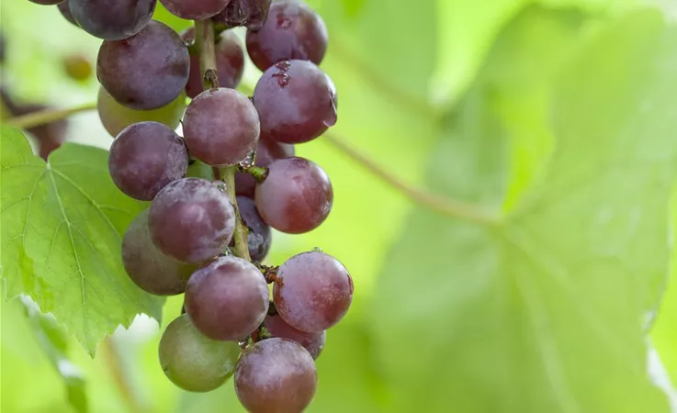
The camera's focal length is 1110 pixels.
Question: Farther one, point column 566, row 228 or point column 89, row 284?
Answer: point column 566, row 228

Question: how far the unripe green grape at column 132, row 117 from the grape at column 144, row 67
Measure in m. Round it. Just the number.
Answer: 0.02

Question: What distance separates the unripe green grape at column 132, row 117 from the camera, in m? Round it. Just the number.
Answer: 0.23

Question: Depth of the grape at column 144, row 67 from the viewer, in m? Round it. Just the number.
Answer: 0.21

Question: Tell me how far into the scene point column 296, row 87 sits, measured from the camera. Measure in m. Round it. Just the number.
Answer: 0.21

